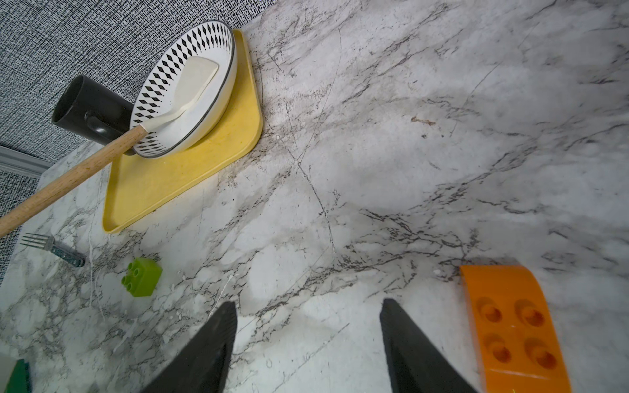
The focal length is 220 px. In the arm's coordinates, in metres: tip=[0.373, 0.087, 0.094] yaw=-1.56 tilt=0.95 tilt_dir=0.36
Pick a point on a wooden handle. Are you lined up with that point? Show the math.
Wooden handle: at (82, 172)
Spot straight below the gripper: (356, 305)
Error right in the picture ≈ -0.310 m
Error up in the picture ≈ 0.133 m
Picture right, in the arm's axes = (cos(yaw), sin(yaw)) = (cos(-1.56), sin(-1.56)) = (0.011, -1.000)
Picture up, in the arm's axes = (-sin(yaw), cos(yaw)) = (1.000, 0.011)
Move = error right × picture right + error up × picture up = -0.310 × (0.011, -1.000) + 0.133 × (1.000, 0.011) = (0.130, 0.311) m
Target = tip + move = (0.373, 0.087) + (0.130, 0.311) = (0.503, 0.398) m
Length of the move = √(0.130² + 0.311²) = 0.337 m
Lined up (within 0.02 m)? 0.337 ≥ 0.02, so no
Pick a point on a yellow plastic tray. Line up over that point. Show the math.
Yellow plastic tray: at (147, 182)
Spot straight below the gripper: (356, 305)
Error right in the picture ≈ -0.314 m
Error up in the picture ≈ 0.154 m
Picture right, in the arm's axes = (cos(yaw), sin(yaw)) = (cos(-1.56), sin(-1.56)) = (0.011, -1.000)
Picture up, in the arm's axes = (-sin(yaw), cos(yaw)) = (1.000, 0.011)
Move = error right × picture right + error up × picture up = -0.314 × (0.011, -1.000) + 0.154 × (1.000, 0.011) = (0.151, 0.316) m
Target = tip + move = (0.373, 0.087) + (0.151, 0.316) = (0.524, 0.403) m
Length of the move = √(0.151² + 0.316²) = 0.350 m
Already lined up (within 0.02 m)? 0.350 ≥ 0.02, so no
